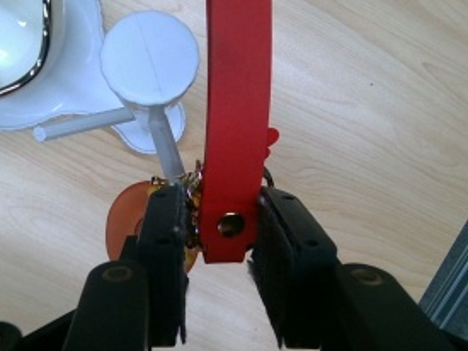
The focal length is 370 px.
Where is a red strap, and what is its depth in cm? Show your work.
Position in the image: (239, 17)
Edge pixels: (206, 130), (267, 132)
Span in pixels = sqrt((267 - 206)**2 + (132 - 130)**2) = 61 px
Physical span ~ 1.5 cm
Distance from the camera = focal length * physical span / span in pixels = 370 * 1.5 / 61 = 9.1 cm
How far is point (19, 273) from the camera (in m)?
0.341
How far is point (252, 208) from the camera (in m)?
0.099
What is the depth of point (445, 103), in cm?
34.8
